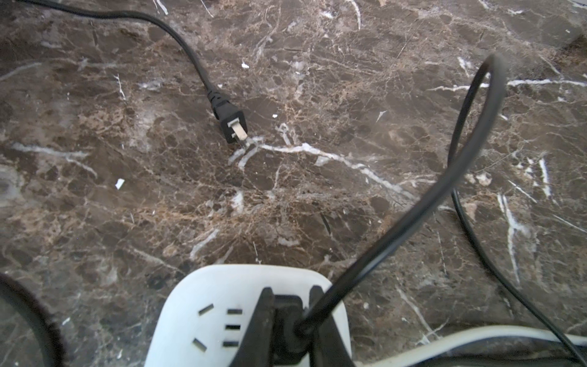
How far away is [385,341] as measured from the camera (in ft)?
0.46

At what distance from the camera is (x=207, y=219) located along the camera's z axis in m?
0.15

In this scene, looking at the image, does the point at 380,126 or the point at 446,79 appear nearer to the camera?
the point at 380,126

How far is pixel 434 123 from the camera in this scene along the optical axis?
20.3cm

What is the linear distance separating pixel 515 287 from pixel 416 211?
0.18 metres

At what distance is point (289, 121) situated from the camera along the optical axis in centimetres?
18.1

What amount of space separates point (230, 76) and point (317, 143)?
0.10 m

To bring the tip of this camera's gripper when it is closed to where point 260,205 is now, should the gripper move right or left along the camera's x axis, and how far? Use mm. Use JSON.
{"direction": "left", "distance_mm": 25}

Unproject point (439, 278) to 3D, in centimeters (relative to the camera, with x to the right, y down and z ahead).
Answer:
(11.3, 6.8, 15.7)

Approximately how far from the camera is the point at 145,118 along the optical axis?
16.3 cm

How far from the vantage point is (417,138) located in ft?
0.64

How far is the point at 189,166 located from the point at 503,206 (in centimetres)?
27.3

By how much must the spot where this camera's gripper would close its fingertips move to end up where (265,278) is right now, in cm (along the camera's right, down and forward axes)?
(-1.5, -0.2, 1.8)

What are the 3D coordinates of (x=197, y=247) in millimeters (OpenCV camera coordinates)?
(-65, 41, 140)

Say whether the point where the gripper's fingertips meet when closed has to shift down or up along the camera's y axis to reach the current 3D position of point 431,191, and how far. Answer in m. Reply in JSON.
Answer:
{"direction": "up", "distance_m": 0.048}

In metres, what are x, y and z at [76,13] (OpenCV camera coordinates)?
(-0.192, -0.140, 0.182)

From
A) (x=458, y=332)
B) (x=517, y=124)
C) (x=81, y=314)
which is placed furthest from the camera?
(x=517, y=124)

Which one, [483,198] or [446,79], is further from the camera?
[446,79]

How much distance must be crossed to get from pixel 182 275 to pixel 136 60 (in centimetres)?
17.4

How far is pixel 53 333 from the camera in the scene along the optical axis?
0.12m

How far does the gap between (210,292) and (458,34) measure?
365mm

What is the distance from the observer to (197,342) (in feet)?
0.33

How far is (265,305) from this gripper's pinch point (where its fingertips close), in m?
0.02

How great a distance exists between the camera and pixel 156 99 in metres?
0.17

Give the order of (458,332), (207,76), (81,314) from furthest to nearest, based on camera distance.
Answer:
(207,76) > (458,332) > (81,314)

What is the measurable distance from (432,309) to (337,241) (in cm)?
8.2

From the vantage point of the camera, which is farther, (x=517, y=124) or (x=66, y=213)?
(x=517, y=124)
